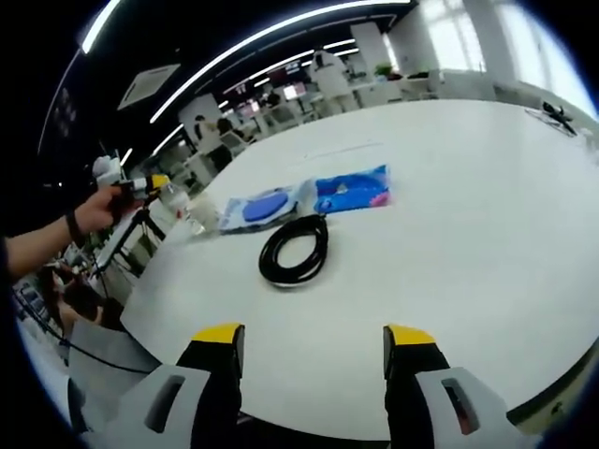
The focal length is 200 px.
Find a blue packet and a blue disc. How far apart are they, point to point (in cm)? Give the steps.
Blue packet: pixel (362, 189), depth ≈ 32.0 cm
Blue disc: pixel (258, 210), depth ≈ 39.3 cm
Offset in the image plane ≈ 19.4 cm
Depth offset = 39.3 - 32.0 = 7.3 cm
Straight-line distance = sqrt(offset in the image plane^2 + depth offset^2) = sqrt(19.4^2 + 7.3^2) = 20.7 cm
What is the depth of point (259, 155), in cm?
81.7
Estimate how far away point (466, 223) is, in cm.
19.8
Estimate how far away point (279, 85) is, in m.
2.63
